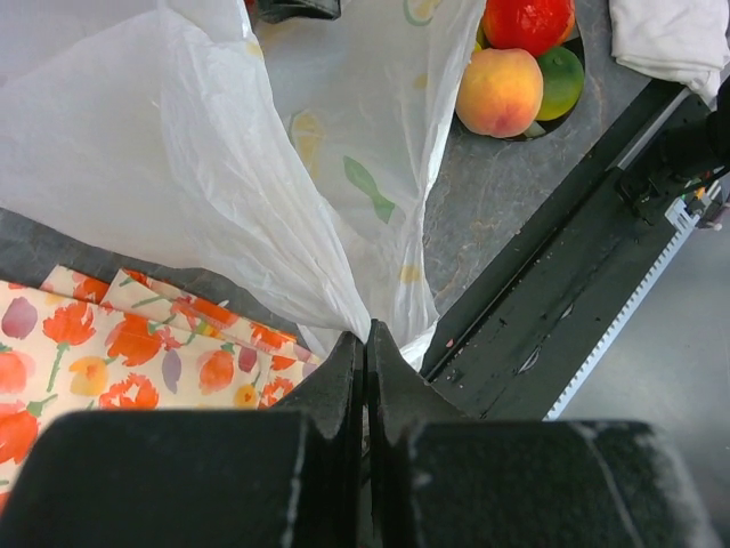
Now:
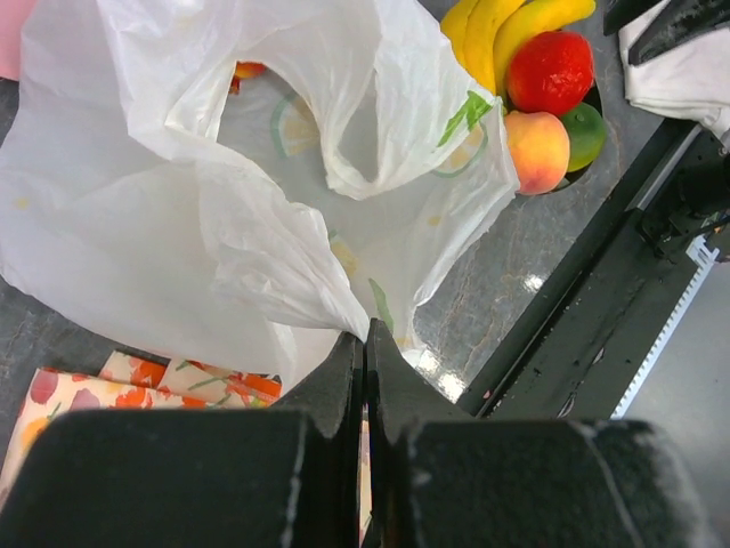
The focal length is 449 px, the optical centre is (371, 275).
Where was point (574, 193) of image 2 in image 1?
[552, 147]
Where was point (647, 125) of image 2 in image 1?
[632, 84]
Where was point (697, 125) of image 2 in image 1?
[685, 88]
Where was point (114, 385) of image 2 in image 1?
[54, 297]
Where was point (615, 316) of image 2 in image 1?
[587, 273]
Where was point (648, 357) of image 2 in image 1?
[619, 317]
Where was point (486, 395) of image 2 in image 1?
[449, 344]
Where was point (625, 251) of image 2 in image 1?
[602, 209]
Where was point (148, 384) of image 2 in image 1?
[91, 300]
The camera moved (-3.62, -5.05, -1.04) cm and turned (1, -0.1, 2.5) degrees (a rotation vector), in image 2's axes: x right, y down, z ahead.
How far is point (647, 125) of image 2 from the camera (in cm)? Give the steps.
Match in image 1: (632, 84)
Lens distortion: small
Corrected for the turn = (632, 84) rotated by (-1, 0.1, -2.5) degrees = (623, 82)
Parallax in y = 82 - 125 = -43 px
Pixels from centre = 82 - 275 = -193 px
Depth = (focal length * move down - pixels from centre * move ahead) / parallax = (449 * (-5.05) - (-193) * (-1.04)) / (-43) = (-2267.45 - 200.72) / (-43) = -2468.17 / (-43) = 57.4 cm
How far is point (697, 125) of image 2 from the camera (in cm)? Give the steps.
Match in image 1: (685, 88)
Lens distortion: small
Corrected for the turn = (685, 88) rotated by (-1, 0.1, -2.5) degrees = (676, 84)
Parallax in y = 84 - 125 = -41 px
Pixels from centre = 84 - 275 = -191 px
Depth = (focal length * move down - pixels from centre * move ahead) / parallax = (449 * (-5.05) - (-191) * (-1.04)) / (-41) = (-2267.45 - 198.64) / (-41) = -2466.09 / (-41) = 60.1 cm
